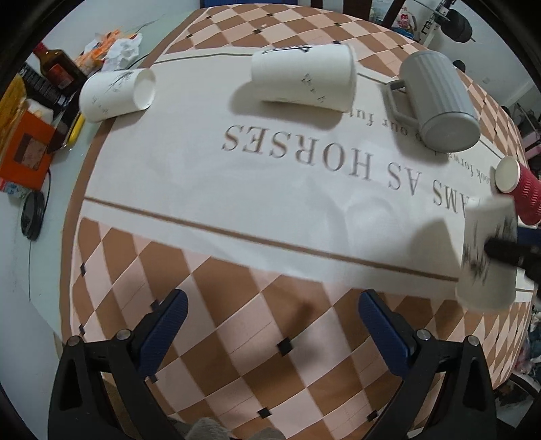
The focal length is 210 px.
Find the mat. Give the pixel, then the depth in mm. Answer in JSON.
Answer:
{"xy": [237, 190], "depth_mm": 172}

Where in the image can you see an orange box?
(25, 152)

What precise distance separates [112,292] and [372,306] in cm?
22.9

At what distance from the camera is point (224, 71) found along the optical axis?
0.193m

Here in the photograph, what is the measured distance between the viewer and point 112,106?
15.3 cm

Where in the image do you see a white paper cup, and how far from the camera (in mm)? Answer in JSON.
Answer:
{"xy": [304, 80], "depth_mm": 136}

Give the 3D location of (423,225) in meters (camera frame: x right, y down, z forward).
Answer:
(0.149, -0.004, 0.164)

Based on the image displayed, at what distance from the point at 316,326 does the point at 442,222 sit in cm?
16.7

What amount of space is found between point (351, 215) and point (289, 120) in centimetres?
10.6

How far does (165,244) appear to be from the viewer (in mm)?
167

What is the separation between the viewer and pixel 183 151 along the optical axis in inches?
7.03

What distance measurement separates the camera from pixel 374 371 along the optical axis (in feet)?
0.479

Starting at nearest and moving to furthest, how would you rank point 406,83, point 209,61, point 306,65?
point 306,65 → point 406,83 → point 209,61

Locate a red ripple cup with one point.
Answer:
(522,193)

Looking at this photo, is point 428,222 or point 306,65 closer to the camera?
point 306,65

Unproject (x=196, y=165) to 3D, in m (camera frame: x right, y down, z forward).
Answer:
(-0.068, -0.058, 0.176)

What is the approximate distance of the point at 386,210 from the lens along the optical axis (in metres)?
0.167

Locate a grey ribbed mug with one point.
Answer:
(440, 102)

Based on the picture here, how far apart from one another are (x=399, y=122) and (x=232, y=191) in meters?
0.198

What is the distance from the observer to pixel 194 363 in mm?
152

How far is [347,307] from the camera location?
0.514 ft

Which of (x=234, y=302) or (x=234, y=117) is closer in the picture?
(x=234, y=302)
